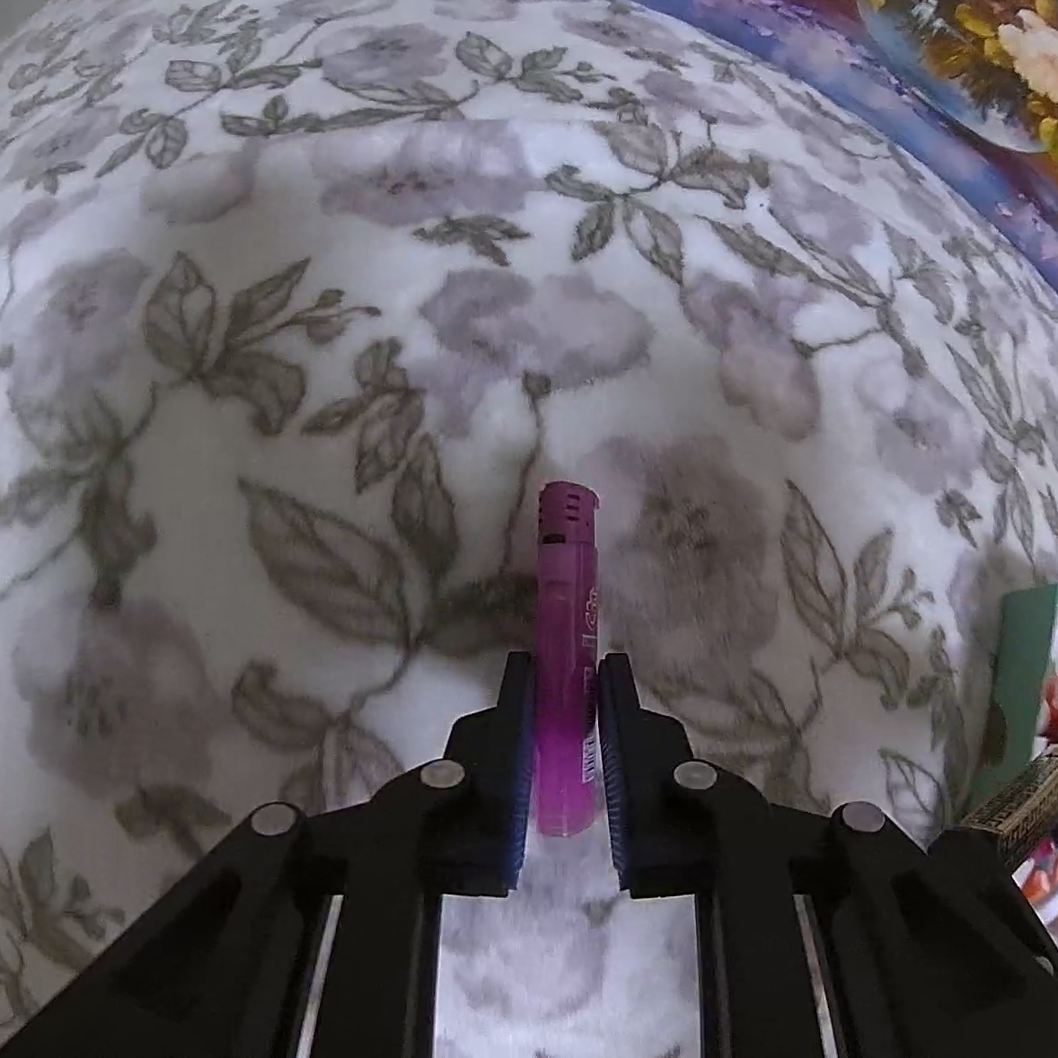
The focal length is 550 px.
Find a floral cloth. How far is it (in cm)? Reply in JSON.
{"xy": [233, 310], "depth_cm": 13.7}
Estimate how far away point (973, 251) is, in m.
0.250
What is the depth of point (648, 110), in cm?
20.0
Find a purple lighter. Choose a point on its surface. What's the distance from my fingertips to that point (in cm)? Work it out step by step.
Where the fingertips would meet: at (558, 666), depth ≈ 13.1 cm
Purple lighter: at (568, 508), depth ≈ 12.6 cm
Ahead = object depth − fingertip depth = 12.6 − 13.1 = -0.5 cm
Right of the fingertips ≈ 0.2 cm
Down from the fingertips ≈ -3.8 cm
Total distance = √(ahead² + right² + down²) = √((-0.5)² + 0.2² + (-3.8)²) = 3.8 cm
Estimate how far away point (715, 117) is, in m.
0.210
